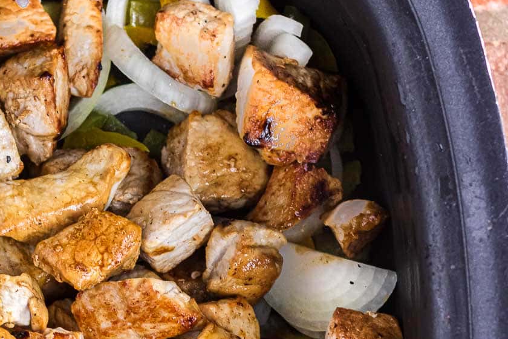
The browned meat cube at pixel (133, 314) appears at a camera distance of 20.1 inches.
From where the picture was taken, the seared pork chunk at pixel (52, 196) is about 20.5 inches away.
